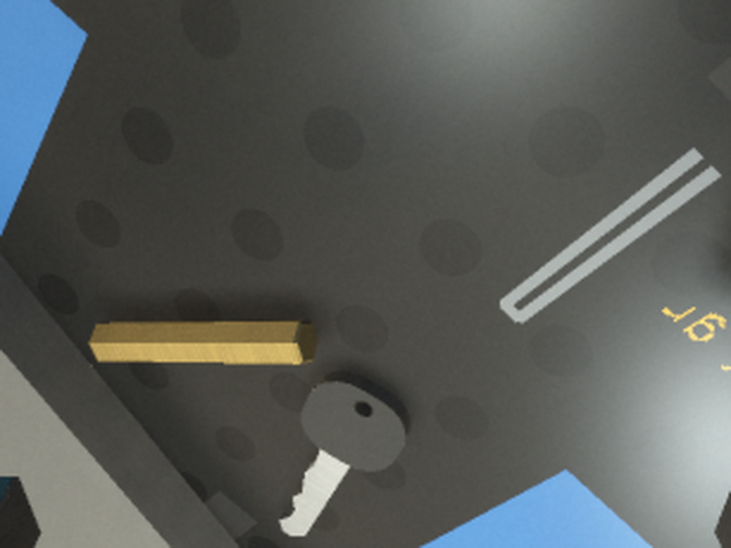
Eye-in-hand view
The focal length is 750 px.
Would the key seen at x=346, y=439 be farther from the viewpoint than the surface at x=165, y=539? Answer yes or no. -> no
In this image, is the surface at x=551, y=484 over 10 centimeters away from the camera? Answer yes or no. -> yes
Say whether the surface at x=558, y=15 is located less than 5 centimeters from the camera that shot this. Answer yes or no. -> no
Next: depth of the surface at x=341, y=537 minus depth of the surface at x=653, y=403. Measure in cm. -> 4.9 centimeters
